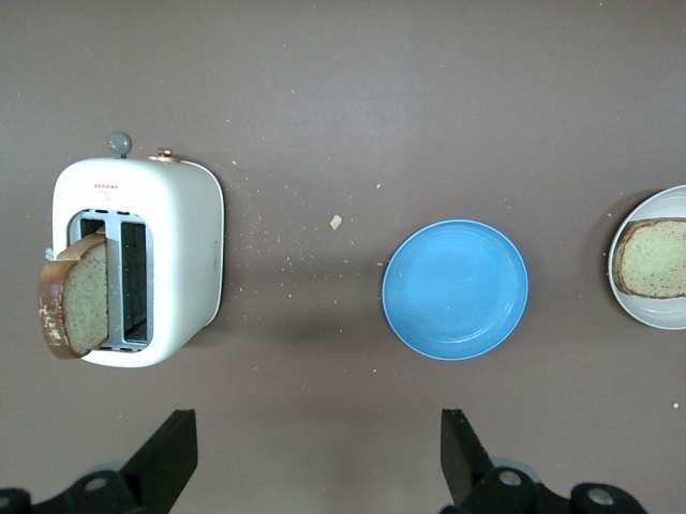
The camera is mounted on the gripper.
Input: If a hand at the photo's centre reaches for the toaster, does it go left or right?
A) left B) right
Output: A) left
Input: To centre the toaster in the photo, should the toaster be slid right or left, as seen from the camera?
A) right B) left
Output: A) right
